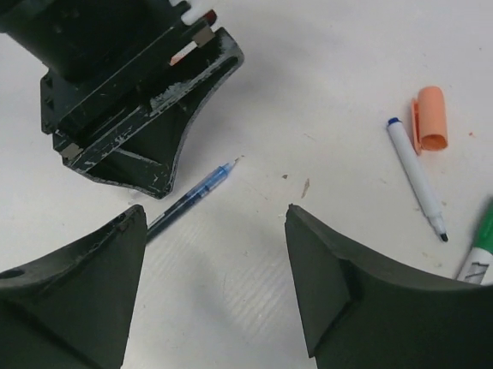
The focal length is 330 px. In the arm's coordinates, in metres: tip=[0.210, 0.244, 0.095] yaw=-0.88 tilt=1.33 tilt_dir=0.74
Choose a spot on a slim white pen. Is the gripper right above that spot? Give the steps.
Slim white pen: at (429, 203)
Spot straight below the gripper: (242, 252)
Error right in the picture: about 0.118 m
Error up in the picture: about 0.024 m
Picture right, in the arm's axes = (cos(yaw), sin(yaw)) = (cos(-0.88), sin(-0.88)) = (0.637, -0.771)
Picture up, in the arm's axes = (-sin(yaw), cos(yaw)) = (0.771, 0.637)
Move = error right * picture right + error up * picture up = 0.118 * (0.637, -0.771) + 0.024 * (0.771, 0.637) = (0.094, -0.076) m
Target = tip + move = (0.210, 0.244) + (0.094, -0.076) = (0.304, 0.168) m
Distance to move = sqrt(0.094^2 + (-0.076)^2) = 0.121 m
Lined up (within 0.02 m)? 0.121 >= 0.02, so no
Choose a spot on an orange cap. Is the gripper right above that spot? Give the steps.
Orange cap: at (429, 106)
Spot straight below the gripper: (242, 252)
Error right in the picture: about 0.128 m
Error up in the picture: about 0.086 m
Picture right, in the arm's axes = (cos(yaw), sin(yaw)) = (cos(-0.88), sin(-0.88)) = (0.637, -0.771)
Picture up, in the arm's axes = (-sin(yaw), cos(yaw)) = (0.771, 0.637)
Move = error right * picture right + error up * picture up = 0.128 * (0.637, -0.771) + 0.086 * (0.771, 0.637) = (0.148, -0.044) m
Target = tip + move = (0.210, 0.244) + (0.148, -0.044) = (0.358, 0.200) m
Distance to move = sqrt(0.148^2 + (-0.044)^2) = 0.154 m
Lined up (within 0.02 m)? 0.154 >= 0.02, so no
